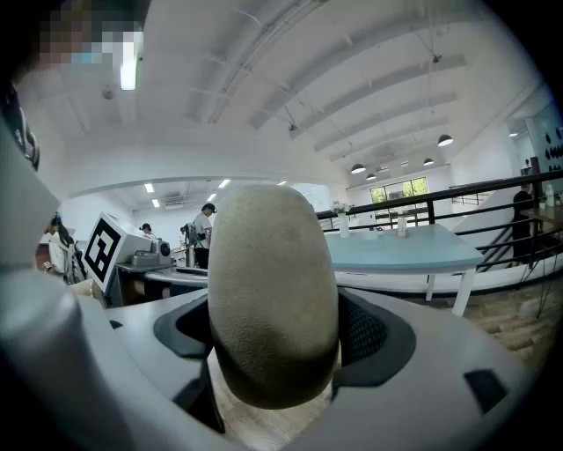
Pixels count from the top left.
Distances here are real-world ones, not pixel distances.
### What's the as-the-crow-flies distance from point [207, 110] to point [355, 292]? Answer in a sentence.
From point [207, 110] to point [355, 292] it is 121.4 inches.

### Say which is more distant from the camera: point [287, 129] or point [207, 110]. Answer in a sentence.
Of point [287, 129] and point [207, 110], the one with the larger depth is point [287, 129].

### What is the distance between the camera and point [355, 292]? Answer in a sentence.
Point [355, 292] is at a depth of 3.2 inches.

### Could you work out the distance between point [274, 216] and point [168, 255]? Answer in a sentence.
In the real scene, point [274, 216] and point [168, 255] are separated by 6.3 inches, point to point.

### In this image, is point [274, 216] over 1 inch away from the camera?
Yep.

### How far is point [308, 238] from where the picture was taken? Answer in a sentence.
Point [308, 238] sits 3.5 inches from the camera.

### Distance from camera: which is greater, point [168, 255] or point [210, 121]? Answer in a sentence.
Ranking point [168, 255] and point [210, 121] by depth, the farther comes out as point [210, 121].

